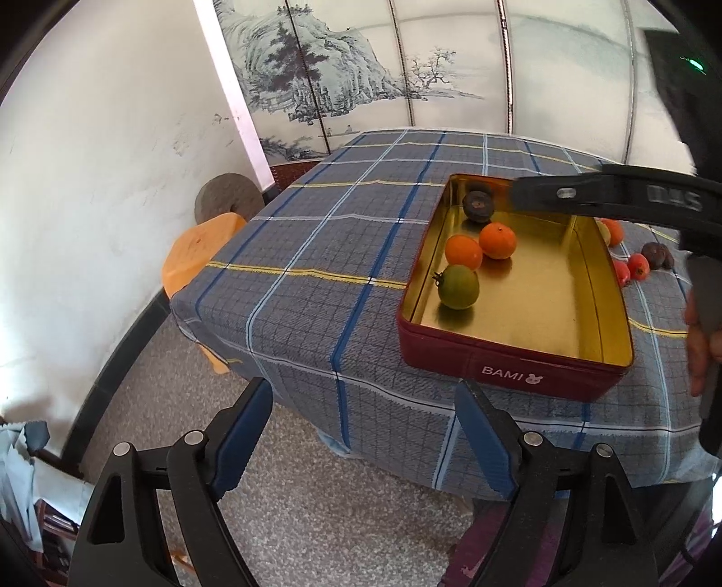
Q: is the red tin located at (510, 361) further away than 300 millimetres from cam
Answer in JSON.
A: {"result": false}
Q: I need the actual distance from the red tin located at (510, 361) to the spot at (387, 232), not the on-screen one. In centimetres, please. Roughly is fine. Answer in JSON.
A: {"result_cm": 22}
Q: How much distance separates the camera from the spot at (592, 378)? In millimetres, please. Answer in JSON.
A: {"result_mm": 130}
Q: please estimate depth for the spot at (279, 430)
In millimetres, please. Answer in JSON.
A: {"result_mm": 811}
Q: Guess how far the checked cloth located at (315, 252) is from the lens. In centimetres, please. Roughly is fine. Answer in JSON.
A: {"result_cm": 32}
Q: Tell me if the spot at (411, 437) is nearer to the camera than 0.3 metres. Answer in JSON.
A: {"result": true}
